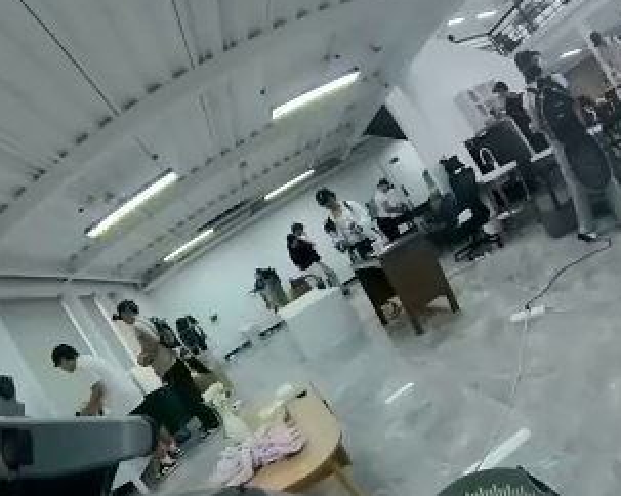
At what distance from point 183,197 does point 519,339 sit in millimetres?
4079

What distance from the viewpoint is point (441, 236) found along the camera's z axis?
15.471ft

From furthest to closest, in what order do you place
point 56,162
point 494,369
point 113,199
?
1. point 113,199
2. point 56,162
3. point 494,369

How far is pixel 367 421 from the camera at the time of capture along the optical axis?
172.9cm

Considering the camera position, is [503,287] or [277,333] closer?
[503,287]

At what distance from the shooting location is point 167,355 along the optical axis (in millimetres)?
2707

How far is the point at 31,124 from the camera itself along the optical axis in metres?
1.742

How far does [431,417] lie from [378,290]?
1.846m

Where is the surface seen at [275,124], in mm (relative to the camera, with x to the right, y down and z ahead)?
(-451, -1784, 4530)

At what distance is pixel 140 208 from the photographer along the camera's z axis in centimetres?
400.7

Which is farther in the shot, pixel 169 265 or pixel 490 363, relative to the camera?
pixel 169 265

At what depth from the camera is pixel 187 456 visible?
2.407 m

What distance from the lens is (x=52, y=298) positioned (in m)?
3.361

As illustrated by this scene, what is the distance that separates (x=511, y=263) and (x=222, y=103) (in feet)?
10.987

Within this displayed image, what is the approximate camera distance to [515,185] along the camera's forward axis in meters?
4.013

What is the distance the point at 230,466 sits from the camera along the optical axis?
3.032 ft

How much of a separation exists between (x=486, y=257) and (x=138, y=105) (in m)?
3.872

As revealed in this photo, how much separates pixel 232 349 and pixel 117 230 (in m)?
2.538

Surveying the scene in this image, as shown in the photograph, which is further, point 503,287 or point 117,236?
point 117,236

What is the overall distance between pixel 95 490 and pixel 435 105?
5584mm

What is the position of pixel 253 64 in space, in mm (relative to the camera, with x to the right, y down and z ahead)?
(-449, -1670, 2744)

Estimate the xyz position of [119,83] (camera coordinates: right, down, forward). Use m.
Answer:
(-1.361, -1.357, 2.106)

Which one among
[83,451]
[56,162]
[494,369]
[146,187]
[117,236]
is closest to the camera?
[83,451]
